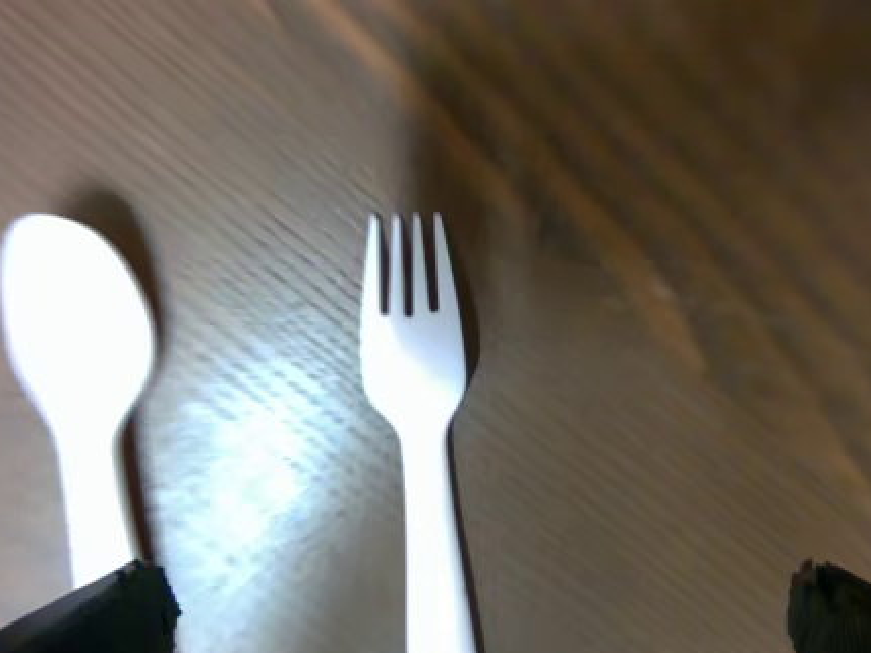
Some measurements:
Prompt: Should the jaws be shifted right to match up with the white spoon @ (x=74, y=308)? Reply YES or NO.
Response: NO.

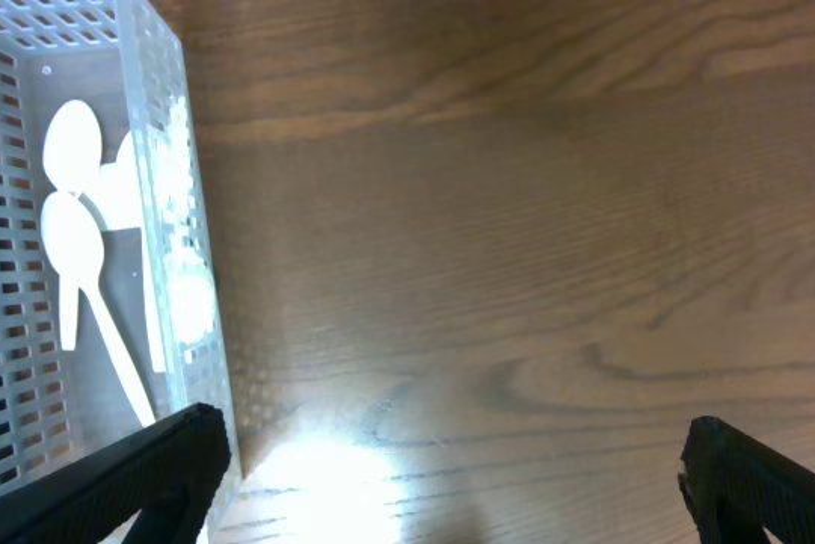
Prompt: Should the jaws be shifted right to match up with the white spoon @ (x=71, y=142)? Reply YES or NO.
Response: NO.

